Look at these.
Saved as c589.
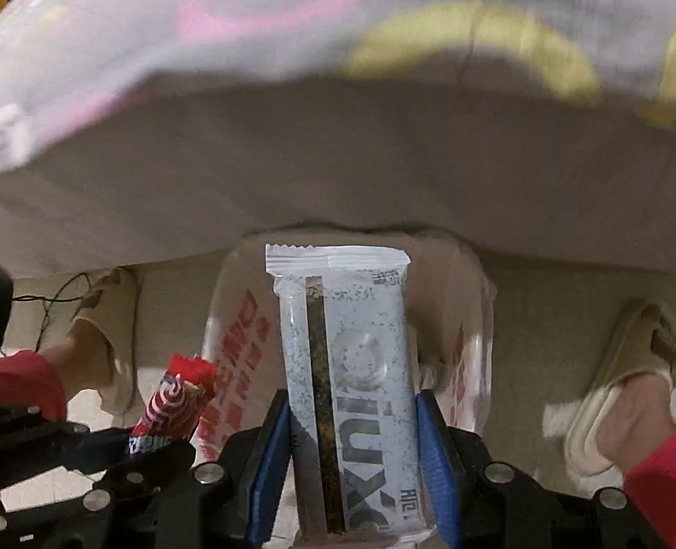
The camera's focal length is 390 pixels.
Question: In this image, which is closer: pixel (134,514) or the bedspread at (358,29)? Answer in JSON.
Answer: {"result": "pixel (134,514)"}

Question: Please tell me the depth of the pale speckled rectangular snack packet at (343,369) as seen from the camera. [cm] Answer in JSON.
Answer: {"result_cm": 12}

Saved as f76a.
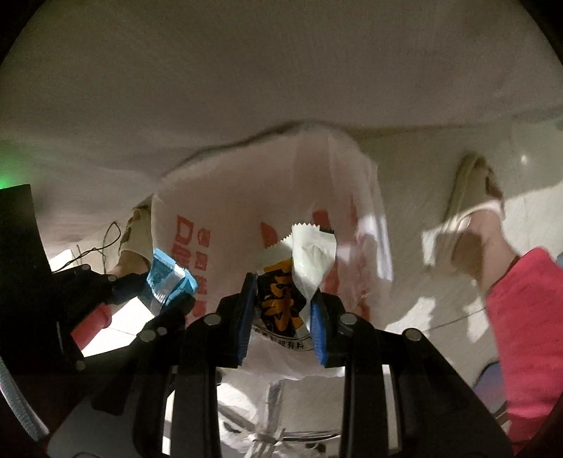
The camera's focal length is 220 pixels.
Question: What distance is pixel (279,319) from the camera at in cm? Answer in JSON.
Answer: {"result_cm": 11}

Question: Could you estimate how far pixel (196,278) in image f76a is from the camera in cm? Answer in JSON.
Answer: {"result_cm": 26}

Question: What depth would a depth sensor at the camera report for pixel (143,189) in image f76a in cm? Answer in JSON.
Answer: {"result_cm": 21}

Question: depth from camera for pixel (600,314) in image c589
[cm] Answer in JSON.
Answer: {"result_cm": 45}

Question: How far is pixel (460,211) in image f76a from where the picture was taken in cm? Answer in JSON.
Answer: {"result_cm": 29}

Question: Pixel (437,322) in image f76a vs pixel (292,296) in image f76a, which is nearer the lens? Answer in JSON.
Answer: {"result": "pixel (292,296) in image f76a"}

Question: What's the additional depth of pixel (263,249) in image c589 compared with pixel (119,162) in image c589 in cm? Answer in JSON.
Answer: {"result_cm": 17}

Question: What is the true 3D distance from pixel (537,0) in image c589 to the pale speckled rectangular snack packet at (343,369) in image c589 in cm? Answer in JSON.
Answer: {"result_cm": 14}

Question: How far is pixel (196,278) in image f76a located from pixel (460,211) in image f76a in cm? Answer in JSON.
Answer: {"result_cm": 43}

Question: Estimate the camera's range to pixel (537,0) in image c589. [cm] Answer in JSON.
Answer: {"result_cm": 10}

